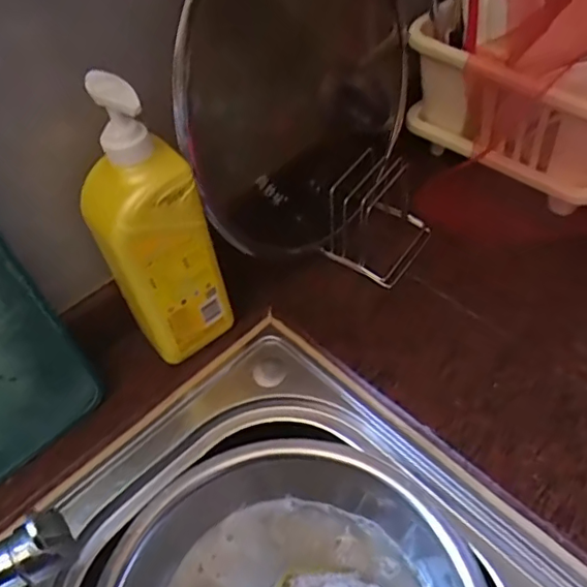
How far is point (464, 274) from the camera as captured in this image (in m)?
0.63

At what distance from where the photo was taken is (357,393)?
56.4 centimetres

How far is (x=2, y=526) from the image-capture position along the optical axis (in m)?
0.51

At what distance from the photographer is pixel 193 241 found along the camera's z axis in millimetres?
498

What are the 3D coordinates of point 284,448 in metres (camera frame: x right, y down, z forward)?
(-0.008, 0.149, 0.558)

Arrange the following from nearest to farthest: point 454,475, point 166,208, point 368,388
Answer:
point 166,208 < point 454,475 < point 368,388

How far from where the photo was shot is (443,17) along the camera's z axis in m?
0.69

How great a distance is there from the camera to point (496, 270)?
637mm

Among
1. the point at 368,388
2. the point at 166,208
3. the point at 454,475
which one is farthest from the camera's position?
the point at 368,388

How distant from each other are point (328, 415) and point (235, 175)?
14.35 inches

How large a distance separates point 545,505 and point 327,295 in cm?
28.6

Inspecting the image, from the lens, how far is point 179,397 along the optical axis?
59.2cm

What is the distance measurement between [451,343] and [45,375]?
0.38 m

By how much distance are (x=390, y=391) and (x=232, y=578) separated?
0.23 m

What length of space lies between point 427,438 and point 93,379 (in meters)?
0.31

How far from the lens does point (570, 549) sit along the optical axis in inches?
17.89

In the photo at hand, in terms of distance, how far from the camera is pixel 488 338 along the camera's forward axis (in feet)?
1.88

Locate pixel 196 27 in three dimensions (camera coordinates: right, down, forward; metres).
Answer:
(-0.105, -0.290, 0.634)

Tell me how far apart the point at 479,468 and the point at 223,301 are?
28.2 centimetres

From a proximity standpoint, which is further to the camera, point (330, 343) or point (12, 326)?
point (330, 343)

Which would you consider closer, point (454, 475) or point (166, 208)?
point (166, 208)

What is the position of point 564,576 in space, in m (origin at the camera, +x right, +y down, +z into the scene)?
(0.211, 0.220, 0.452)
